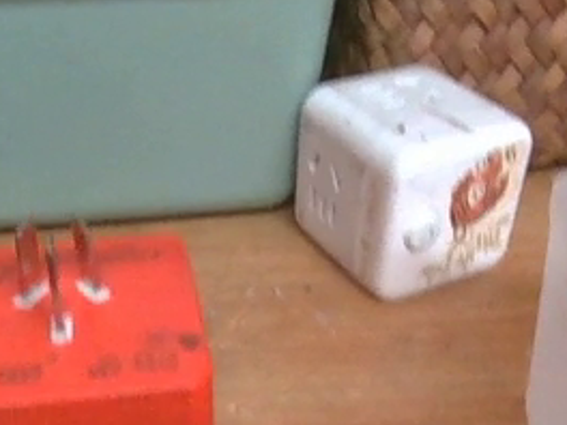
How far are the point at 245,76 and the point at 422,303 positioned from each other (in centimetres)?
9.6

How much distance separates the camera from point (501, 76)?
331mm

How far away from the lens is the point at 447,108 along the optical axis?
0.922 ft

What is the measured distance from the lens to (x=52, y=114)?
0.280 metres

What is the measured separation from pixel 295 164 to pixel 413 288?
64mm

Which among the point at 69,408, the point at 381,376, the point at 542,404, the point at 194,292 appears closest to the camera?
the point at 69,408

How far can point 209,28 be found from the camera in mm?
273

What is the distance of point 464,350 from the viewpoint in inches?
10.40

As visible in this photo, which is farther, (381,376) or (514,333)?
(514,333)

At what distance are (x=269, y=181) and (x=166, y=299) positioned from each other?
0.445 feet

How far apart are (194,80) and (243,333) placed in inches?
3.34

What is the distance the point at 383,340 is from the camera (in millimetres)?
267

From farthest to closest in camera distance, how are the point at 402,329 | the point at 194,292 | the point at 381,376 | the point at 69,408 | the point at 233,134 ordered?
the point at 233,134
the point at 402,329
the point at 381,376
the point at 194,292
the point at 69,408

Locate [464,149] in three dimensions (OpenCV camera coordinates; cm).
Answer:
(5.6, -1.9, 26.5)

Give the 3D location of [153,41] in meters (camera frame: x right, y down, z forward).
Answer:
(-0.041, -0.053, 0.272)

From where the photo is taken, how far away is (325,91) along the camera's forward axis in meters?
0.291

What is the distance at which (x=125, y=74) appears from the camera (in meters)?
0.277

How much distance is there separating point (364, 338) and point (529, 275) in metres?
0.073

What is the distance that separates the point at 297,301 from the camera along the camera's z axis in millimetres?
283

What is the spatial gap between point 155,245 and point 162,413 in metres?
0.052

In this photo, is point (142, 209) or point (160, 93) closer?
point (160, 93)

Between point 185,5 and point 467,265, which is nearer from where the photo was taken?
point 185,5

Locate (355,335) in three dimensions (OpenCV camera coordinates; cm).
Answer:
(2.3, 4.0, 26.8)
